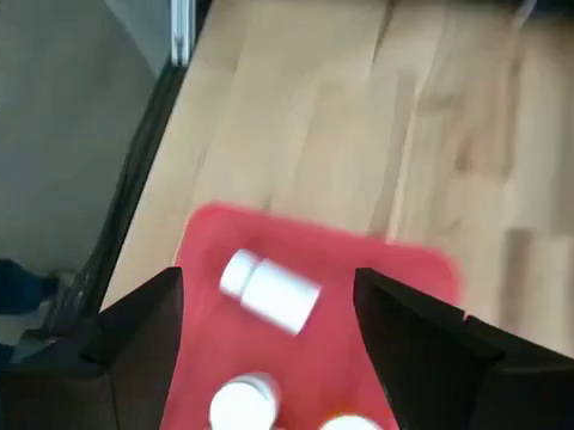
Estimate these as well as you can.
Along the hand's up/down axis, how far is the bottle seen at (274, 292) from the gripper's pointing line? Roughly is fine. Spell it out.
Ten centimetres down.
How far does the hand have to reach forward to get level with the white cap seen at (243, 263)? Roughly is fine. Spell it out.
Seventeen centimetres.
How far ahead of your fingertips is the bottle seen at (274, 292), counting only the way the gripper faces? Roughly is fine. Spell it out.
Fifteen centimetres.
